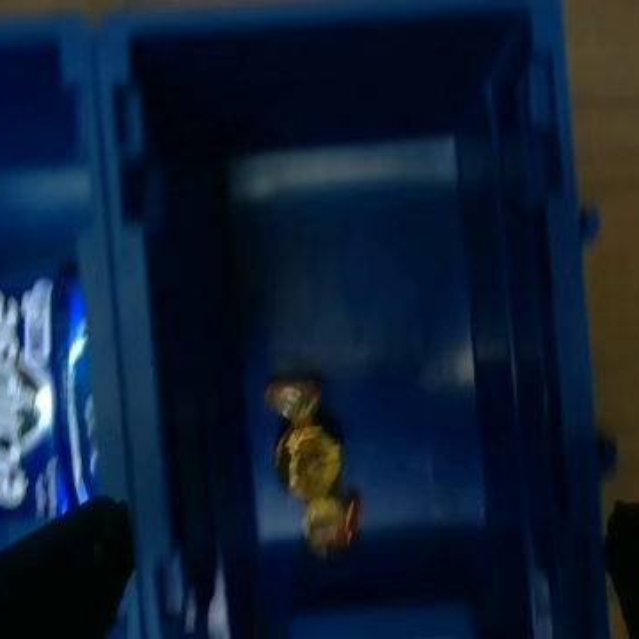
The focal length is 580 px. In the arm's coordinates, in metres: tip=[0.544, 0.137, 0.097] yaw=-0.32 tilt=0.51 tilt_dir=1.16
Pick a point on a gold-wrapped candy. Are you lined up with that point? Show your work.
Gold-wrapped candy: pixel (307, 457)
Where the gripper would land: (363, 418)
Error right in the picture ~ -0.018 m
Error up in the picture ~ -0.011 m
Picture right, in the arm's axes = (cos(yaw), sin(yaw)) = (cos(-0.32), sin(-0.32)) = (0.949, -0.315)
Picture up, in the arm's axes = (-sin(yaw), cos(yaw)) = (0.315, 0.949)
Move = error right * picture right + error up * picture up = -0.018 * (0.949, -0.315) + (-0.011) * (0.315, 0.949) = (-0.021, -0.005) m
Goal = tip + move = (0.544, 0.137) + (-0.021, -0.005) = (0.523, 0.132) m
Length of the move = sqrt((-0.021)**2 + (-0.005)**2) = 0.022 m
Lined up (within 0.02 m)? 0.022 >= 0.02, so no
